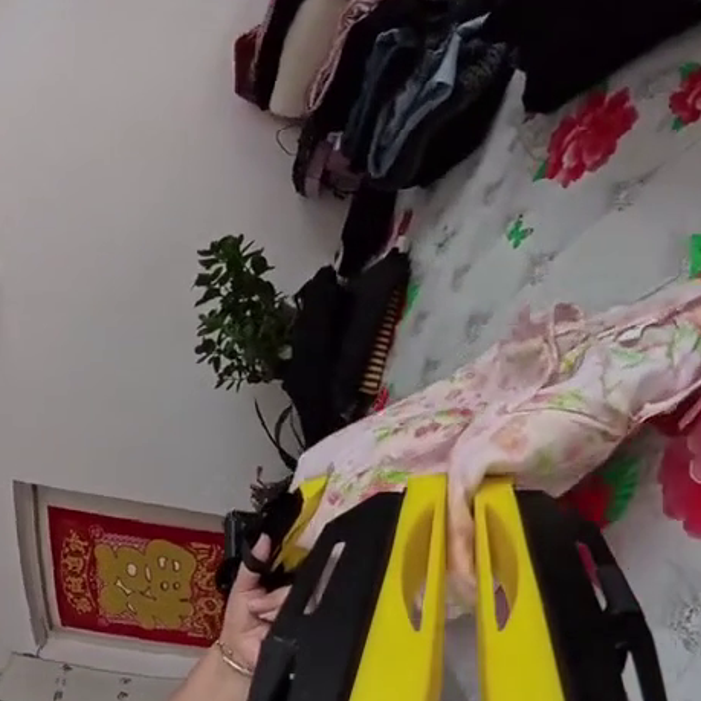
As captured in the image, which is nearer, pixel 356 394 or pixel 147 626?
pixel 356 394

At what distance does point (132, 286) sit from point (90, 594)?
5.601 feet

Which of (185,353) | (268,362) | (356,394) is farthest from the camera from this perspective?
(185,353)

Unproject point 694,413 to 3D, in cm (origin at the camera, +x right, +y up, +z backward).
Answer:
(22.2, -2.7, -22.1)

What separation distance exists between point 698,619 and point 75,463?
7.096ft

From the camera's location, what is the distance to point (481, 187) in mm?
730

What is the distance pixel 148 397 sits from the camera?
1753 mm

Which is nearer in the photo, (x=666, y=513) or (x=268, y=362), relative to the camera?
(x=666, y=513)

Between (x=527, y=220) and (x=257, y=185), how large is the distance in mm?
1428

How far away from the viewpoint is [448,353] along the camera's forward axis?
626mm

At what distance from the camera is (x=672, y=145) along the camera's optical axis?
321 millimetres

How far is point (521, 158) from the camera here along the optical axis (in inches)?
24.26

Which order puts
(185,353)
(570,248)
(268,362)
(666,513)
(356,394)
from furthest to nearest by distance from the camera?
(185,353)
(268,362)
(356,394)
(570,248)
(666,513)

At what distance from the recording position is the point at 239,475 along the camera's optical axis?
185.4cm

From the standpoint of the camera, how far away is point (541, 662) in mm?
52

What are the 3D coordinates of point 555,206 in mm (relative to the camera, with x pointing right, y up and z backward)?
(233, 185, -477)

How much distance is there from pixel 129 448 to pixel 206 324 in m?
0.790

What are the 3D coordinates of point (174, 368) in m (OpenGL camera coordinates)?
(-0.732, -0.045, -1.759)

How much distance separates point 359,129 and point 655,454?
0.886 m

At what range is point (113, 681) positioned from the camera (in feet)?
6.175

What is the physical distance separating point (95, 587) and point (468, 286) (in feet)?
8.242

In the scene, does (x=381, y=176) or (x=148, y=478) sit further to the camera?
(x=148, y=478)

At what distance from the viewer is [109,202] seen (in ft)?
5.357
